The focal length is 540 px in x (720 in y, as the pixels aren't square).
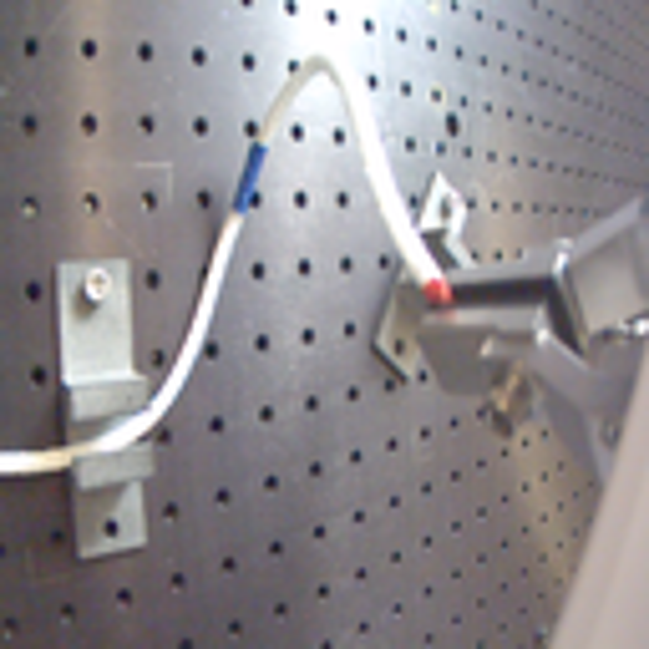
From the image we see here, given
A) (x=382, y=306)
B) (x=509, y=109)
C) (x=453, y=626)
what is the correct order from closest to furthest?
(x=382, y=306), (x=453, y=626), (x=509, y=109)

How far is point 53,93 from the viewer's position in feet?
0.605

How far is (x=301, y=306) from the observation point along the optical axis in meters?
0.252

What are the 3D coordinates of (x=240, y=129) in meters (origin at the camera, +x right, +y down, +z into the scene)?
(-0.040, -0.068, 0.233)

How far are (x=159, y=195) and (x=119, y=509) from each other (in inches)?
3.87

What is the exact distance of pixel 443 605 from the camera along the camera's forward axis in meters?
0.311

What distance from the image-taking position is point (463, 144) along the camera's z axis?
31.7 centimetres

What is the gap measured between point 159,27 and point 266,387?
13.0 cm

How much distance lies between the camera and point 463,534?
32.0cm

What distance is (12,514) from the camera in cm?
17.7

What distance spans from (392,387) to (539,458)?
152 millimetres

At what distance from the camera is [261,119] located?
23.8cm

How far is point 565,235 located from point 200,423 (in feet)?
0.991

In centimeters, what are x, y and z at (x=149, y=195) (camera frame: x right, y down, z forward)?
(-7.5, -4.2, 21.1)

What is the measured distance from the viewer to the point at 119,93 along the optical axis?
0.657 feet

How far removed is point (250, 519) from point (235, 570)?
1.9cm

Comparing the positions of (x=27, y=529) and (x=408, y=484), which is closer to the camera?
(x=27, y=529)

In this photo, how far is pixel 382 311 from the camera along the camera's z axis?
28.0cm

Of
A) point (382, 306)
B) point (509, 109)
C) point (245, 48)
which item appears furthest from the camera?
point (509, 109)

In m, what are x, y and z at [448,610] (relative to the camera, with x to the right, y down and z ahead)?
(0.076, 0.135, 0.314)

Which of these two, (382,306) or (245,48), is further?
(382,306)

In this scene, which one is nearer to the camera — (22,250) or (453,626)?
(22,250)

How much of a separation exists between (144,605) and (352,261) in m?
0.159
